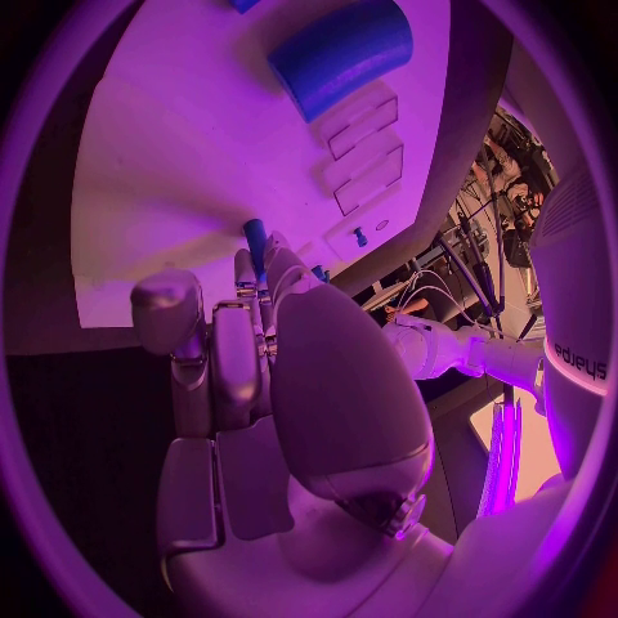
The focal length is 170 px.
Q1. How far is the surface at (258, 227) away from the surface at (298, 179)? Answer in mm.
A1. The distance is about 45 mm.

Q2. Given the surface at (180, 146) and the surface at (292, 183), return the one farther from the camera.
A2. Looks like the surface at (292, 183).

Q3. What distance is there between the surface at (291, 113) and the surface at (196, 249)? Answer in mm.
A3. About 117 mm apart.

